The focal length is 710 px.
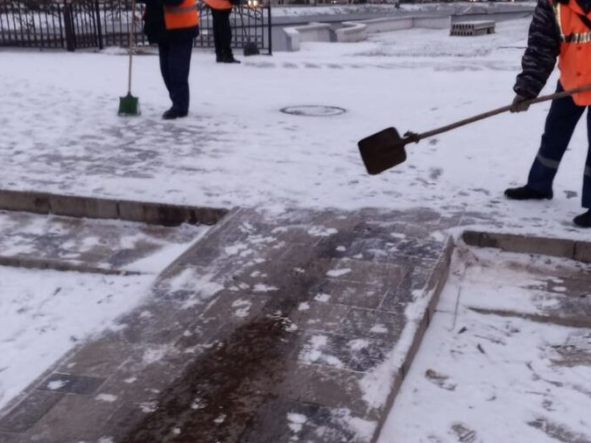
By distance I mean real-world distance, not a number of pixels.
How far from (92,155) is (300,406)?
4.12 meters

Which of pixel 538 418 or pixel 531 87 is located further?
pixel 531 87

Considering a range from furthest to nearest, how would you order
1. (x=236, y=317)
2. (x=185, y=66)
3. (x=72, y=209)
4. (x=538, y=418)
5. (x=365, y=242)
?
1. (x=185, y=66)
2. (x=72, y=209)
3. (x=365, y=242)
4. (x=236, y=317)
5. (x=538, y=418)

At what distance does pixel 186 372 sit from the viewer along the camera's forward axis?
2977 mm

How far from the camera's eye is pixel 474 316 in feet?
11.6

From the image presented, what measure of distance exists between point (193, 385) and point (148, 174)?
2987 mm

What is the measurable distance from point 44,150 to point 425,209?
3.52m

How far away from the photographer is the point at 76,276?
4.18m

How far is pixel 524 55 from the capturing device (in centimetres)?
455

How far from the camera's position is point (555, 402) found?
110 inches

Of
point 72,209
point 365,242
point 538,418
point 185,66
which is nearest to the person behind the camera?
point 538,418

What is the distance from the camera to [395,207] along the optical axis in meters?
4.72

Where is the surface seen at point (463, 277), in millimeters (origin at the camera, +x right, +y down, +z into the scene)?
(958, 316, 3964)

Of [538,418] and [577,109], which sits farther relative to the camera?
[577,109]

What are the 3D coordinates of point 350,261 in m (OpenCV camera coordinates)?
(0.31, 0.22, 3.91)

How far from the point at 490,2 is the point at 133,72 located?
59.2 metres

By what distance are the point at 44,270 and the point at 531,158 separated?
3915 mm

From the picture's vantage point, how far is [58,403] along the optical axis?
9.22 ft

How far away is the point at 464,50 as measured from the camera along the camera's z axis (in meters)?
17.6

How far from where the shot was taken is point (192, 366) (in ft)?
9.90

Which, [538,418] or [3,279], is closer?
[538,418]

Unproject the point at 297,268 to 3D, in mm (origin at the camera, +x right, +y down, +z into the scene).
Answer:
(13, 256, 3874)

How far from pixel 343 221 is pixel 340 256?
0.56 metres
